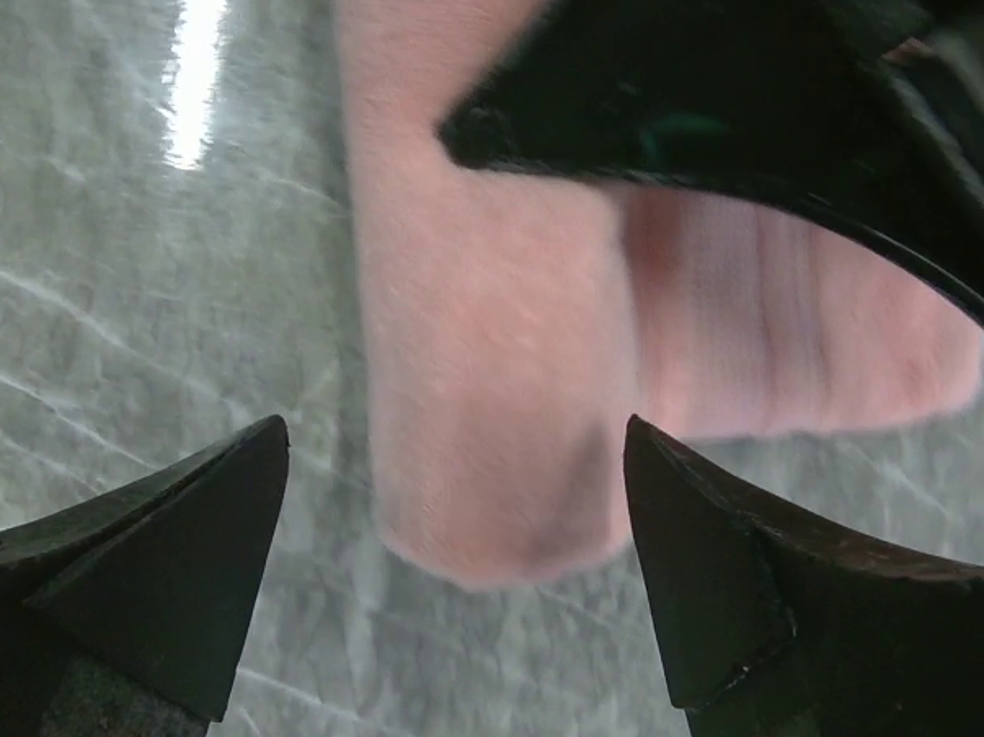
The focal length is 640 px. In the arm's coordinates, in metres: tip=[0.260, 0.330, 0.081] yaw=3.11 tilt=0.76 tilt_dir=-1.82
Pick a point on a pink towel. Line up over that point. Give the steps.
Pink towel: pixel (539, 310)
Where the gripper would land: (447, 428)
Gap right in the image ≈ 0.022 m
Gap up in the image ≈ 0.029 m
Image right, in the arm's axes = (cos(yaw), sin(yaw)) = (cos(3.11), sin(3.11)) = (-1.000, 0.032)
Image up, in the arm's axes = (-sin(yaw), cos(yaw)) = (-0.032, -1.000)
Move = gap right × image right + gap up × image up = 0.022 × (-1.000, 0.032) + 0.029 × (-0.032, -1.000) = (-0.023, -0.028) m
Goal = tip + move = (0.260, 0.330) + (-0.023, -0.028) = (0.237, 0.302) m
Length of the move = √((-0.023)² + (-0.028)²) = 0.036 m
Lined up already (within 0.02 m)? 0.036 ≥ 0.02, so no
